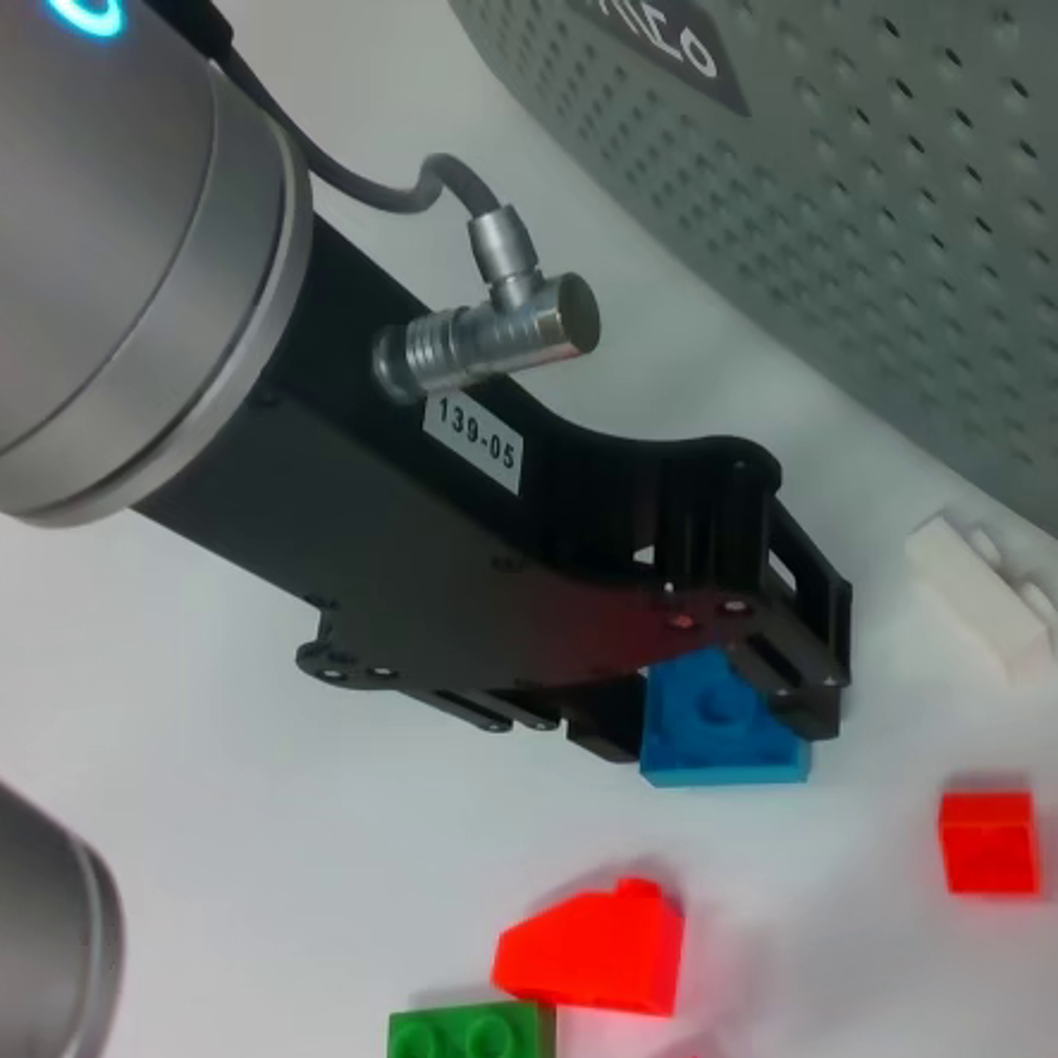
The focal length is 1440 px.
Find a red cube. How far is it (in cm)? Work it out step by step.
Location: (989, 841)
Edge pixels: (991, 791), (991, 896)
Size in the image = 896 - 791 = 105 px
Real size ~ 1.8 cm
Distance from the camera = focal length * real size / size in the image = 1440 * 1.8 / 105 = 24.7 cm
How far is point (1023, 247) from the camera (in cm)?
19.8
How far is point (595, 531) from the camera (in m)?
0.211
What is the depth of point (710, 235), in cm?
29.7
